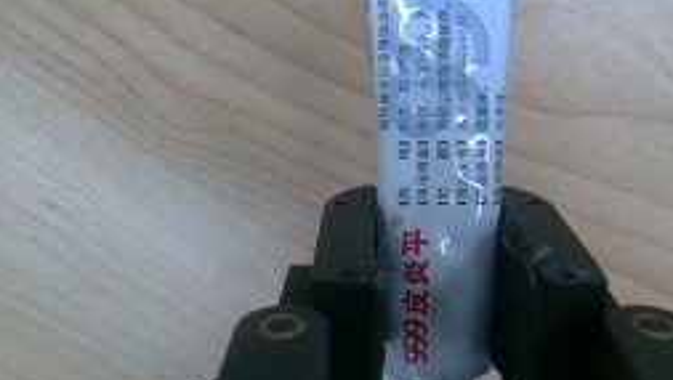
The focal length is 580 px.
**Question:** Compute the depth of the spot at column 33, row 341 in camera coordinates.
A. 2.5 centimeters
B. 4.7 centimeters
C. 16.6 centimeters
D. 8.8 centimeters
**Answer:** C

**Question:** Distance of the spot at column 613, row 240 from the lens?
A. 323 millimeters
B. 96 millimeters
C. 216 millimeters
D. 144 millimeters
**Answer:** D

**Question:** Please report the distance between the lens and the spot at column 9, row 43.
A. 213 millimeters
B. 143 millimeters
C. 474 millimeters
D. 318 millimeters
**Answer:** B

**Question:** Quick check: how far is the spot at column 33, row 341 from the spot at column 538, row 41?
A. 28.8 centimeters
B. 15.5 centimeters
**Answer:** B

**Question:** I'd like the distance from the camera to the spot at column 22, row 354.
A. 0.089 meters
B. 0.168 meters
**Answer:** B

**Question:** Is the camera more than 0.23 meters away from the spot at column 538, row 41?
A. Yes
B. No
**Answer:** B

